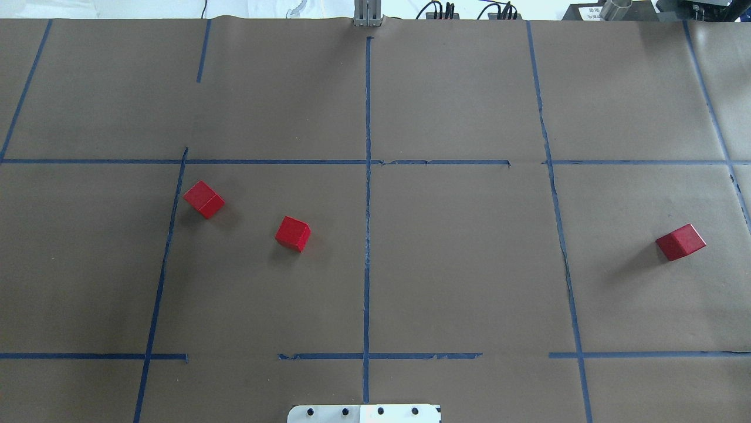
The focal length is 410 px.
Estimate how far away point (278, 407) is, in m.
0.727
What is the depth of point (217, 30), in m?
1.018
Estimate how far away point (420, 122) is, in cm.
93.8
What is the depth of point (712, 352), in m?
0.766
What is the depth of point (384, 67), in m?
0.990
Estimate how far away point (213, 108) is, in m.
0.942
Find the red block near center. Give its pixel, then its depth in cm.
(293, 233), 78.8 cm
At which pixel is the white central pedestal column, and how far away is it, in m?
(314, 413), 0.711 m
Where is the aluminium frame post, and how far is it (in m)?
(366, 13), 0.989 m
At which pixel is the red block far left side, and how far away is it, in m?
(208, 202), 0.807 m
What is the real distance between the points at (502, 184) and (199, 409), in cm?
73.1
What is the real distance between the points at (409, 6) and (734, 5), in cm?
88.3
